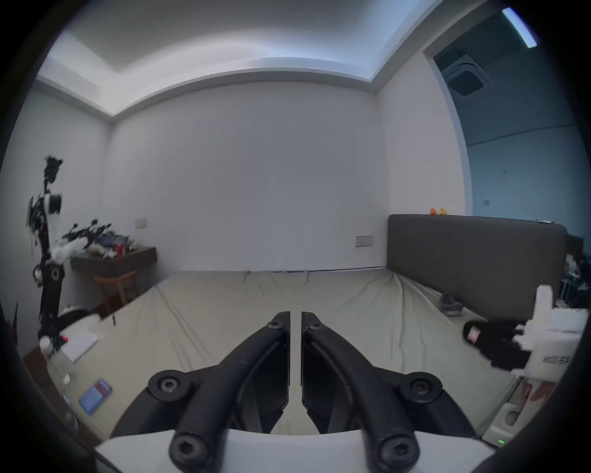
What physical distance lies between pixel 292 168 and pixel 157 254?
152.9cm

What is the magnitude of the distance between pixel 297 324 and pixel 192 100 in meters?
2.138

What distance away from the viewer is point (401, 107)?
3.517ft

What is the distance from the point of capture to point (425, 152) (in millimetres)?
961

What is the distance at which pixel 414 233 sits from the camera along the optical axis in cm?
113.0

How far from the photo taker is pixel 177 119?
4.007ft

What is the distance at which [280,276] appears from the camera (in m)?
1.375

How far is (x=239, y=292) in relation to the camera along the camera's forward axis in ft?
3.500

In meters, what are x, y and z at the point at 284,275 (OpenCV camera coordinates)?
(-0.095, 0.311, 1.407)

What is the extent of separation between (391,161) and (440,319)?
1401 mm

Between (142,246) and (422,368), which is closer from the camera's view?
(422,368)

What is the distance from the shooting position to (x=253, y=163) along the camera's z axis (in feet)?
4.493

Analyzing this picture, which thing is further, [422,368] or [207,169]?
[207,169]

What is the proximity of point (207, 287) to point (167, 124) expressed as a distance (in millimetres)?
1642

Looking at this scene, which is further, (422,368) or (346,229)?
(346,229)

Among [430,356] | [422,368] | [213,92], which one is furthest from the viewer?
[213,92]

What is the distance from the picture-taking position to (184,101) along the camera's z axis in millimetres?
1198

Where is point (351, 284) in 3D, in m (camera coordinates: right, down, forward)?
(0.394, 0.334, 1.170)

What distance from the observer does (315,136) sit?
138.1 centimetres

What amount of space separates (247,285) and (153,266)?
3.684ft

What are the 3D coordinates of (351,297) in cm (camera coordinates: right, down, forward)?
(32.9, 36.2, 97.6)

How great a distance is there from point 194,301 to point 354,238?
4.404 ft

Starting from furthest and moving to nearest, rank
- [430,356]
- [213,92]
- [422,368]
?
[213,92] > [430,356] > [422,368]
